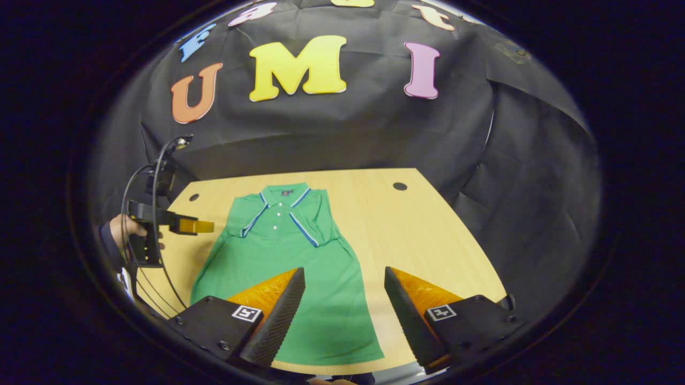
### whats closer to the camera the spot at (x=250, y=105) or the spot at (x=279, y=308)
The spot at (x=279, y=308) sits closer.

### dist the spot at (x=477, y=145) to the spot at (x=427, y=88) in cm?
About 40.7 centimeters, straight-line.

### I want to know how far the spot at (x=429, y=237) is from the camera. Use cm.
That's 40.7 centimeters.

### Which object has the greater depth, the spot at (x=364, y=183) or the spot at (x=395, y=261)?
Looks like the spot at (x=364, y=183).

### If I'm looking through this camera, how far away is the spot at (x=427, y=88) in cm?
46.2 centimeters from the camera.

